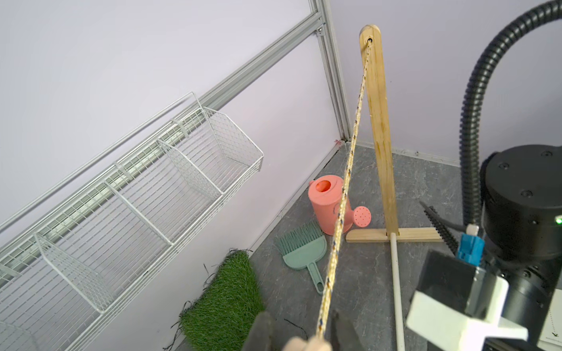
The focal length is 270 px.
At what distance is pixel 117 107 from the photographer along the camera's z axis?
18.49 inches

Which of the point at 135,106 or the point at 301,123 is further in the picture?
the point at 301,123

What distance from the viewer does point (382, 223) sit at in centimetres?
66.7

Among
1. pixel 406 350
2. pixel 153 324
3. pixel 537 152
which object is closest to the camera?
pixel 537 152

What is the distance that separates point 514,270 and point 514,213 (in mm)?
53

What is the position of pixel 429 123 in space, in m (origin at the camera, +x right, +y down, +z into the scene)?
(0.413, -0.135, 0.715)

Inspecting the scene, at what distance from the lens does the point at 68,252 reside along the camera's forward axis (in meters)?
0.474

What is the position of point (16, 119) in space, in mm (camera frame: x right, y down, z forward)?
(-364, -72, 393)

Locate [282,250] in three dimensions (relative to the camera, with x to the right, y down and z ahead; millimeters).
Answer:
(8, 185, 710)

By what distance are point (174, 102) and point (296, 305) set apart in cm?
47.7

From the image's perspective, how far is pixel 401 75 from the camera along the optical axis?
0.683m

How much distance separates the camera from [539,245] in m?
0.162

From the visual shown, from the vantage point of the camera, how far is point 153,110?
509mm

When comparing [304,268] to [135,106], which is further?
[304,268]

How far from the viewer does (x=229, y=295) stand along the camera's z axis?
62.4cm

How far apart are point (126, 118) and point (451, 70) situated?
0.689 metres

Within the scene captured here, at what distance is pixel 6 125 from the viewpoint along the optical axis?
1.273 feet

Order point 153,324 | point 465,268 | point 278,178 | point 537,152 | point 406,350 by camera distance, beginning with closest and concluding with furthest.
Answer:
point 465,268, point 537,152, point 406,350, point 153,324, point 278,178

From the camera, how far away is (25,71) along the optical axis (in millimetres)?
388

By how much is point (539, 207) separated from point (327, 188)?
0.529 m

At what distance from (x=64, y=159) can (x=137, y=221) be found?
0.158 meters

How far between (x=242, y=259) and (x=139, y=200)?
11.12 inches

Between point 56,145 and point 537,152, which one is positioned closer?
point 537,152
